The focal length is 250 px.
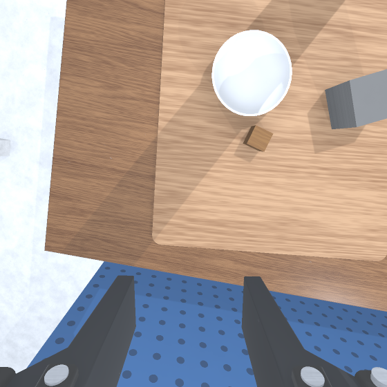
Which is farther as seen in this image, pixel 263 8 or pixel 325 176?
pixel 325 176

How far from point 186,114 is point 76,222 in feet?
0.860

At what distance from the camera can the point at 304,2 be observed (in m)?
0.370

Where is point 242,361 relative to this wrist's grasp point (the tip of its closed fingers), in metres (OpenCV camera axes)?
(0.120, 0.361, 0.508)

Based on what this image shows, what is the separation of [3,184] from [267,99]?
4.973 ft

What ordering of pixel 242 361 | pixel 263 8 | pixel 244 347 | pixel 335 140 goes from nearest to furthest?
pixel 263 8
pixel 335 140
pixel 242 361
pixel 244 347

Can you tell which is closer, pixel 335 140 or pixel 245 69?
pixel 245 69

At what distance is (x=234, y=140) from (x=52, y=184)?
313 mm

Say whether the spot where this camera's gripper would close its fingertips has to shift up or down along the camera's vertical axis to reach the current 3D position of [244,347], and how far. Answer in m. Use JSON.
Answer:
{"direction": "down", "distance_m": 0.355}

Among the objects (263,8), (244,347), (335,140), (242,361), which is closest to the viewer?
(263,8)

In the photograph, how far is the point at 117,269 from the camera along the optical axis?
89.3 centimetres

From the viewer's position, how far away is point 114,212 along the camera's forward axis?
0.434m

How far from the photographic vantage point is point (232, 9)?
37.1 cm

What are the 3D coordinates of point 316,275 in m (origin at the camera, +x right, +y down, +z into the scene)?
(0.226, 0.150, 0.462)

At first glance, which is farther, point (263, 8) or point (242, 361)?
point (242, 361)

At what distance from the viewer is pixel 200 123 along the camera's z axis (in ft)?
1.321

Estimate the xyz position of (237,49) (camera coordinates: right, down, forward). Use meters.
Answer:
(0.066, -0.212, 0.371)

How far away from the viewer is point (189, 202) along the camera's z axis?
0.429 meters

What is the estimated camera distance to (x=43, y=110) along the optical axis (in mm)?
1296

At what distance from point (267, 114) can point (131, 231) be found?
0.300 m

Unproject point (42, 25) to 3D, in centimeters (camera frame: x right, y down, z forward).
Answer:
(-73.2, -81.3, 121.6)

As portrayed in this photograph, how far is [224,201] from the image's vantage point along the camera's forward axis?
0.429 m

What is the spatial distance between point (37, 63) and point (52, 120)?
0.911 feet

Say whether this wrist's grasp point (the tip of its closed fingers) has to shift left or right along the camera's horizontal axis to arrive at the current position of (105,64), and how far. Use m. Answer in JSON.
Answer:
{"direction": "left", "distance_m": 0.133}

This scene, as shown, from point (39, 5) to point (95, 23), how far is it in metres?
1.200

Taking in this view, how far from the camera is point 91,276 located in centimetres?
148.5

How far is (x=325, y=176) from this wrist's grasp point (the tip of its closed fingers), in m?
0.397
